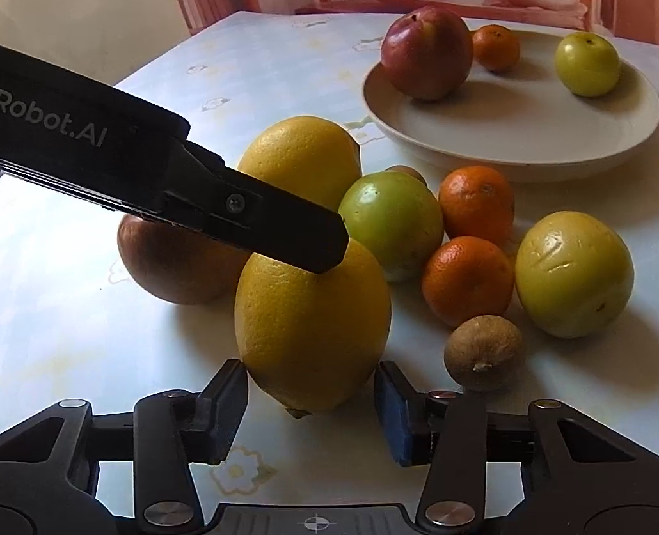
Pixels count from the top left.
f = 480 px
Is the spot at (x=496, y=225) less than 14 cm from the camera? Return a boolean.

False

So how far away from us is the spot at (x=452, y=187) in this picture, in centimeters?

~20.0 cm.

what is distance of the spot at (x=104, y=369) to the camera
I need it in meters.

~0.210 m.

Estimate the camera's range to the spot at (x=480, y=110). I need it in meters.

~0.295 m.

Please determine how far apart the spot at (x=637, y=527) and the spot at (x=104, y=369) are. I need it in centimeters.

~22.2 cm.

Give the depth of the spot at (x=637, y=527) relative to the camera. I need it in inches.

~1.9 in.

